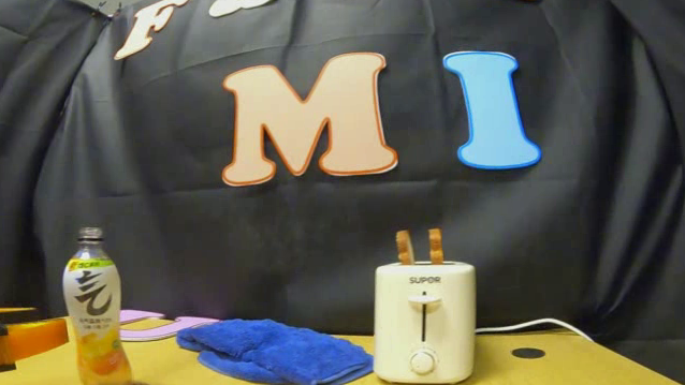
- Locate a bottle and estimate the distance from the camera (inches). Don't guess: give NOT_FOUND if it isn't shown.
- (96,316), 10.4 inches
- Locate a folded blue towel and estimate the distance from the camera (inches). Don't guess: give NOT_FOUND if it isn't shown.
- (275,354), 16.8 inches
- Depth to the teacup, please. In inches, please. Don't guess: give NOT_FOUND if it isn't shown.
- NOT_FOUND
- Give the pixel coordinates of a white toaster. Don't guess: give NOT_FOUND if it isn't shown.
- (424,322)
